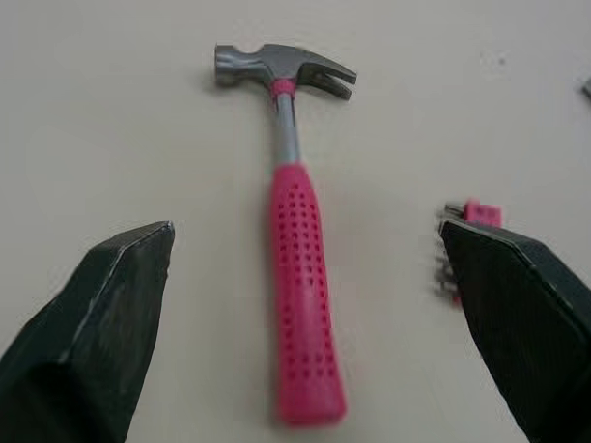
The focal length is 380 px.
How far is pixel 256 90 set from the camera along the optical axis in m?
0.204

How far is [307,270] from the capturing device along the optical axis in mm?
143

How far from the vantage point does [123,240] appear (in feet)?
0.247

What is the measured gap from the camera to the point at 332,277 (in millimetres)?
153

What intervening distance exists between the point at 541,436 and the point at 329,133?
0.505 feet

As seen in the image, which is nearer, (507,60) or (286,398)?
(286,398)

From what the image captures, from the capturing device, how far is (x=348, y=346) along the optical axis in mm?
140

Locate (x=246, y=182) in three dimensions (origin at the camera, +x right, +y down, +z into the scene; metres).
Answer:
(-0.022, -0.018, 0.174)

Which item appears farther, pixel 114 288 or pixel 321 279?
pixel 321 279

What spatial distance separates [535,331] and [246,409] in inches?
3.82

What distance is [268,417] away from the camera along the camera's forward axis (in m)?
0.127

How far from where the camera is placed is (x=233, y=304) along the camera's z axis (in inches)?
5.71

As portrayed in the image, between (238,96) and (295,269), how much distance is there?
0.107 metres

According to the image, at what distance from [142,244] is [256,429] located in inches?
3.23

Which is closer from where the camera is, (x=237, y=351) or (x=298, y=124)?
(x=237, y=351)

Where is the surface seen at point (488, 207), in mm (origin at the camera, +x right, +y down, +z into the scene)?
(86, -6, 168)

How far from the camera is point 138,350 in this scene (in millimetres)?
74

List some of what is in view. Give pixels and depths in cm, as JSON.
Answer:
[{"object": "pink-handled hammer", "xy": [299, 279], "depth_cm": 14.1}]
